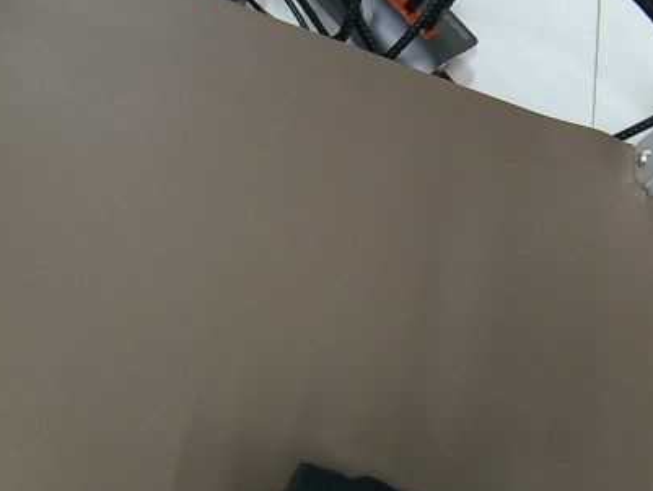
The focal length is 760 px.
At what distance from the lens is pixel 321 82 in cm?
35.6

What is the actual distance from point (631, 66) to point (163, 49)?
14.17 inches

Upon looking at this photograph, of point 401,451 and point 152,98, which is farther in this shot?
point 152,98

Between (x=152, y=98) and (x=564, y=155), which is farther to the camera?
(x=564, y=155)

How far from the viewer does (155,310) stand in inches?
11.34

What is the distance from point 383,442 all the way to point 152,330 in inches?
3.85

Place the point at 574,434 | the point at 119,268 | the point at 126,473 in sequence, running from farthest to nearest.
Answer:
1. the point at 574,434
2. the point at 119,268
3. the point at 126,473

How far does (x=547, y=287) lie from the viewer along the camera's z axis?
1.141 feet

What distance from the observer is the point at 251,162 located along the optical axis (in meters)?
0.327

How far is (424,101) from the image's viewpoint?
37.0cm

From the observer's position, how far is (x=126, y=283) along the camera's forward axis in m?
0.289

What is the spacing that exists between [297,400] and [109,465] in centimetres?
7.1

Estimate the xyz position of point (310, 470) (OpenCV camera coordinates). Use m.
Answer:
(-0.006, 0.082, 0.277)

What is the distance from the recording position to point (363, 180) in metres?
0.342

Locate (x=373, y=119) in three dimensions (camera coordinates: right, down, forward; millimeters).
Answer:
(22, -59, 357)

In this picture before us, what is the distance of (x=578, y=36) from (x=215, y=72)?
1.020 ft

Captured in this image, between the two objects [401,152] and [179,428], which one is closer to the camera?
[179,428]

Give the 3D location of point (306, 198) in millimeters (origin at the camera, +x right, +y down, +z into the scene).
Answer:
(-8, -20, 329)

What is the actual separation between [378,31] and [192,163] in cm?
17.0

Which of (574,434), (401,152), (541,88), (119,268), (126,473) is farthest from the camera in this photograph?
(541,88)

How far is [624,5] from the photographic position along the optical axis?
0.569 m

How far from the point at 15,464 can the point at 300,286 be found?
0.122 m

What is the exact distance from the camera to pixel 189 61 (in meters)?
0.337
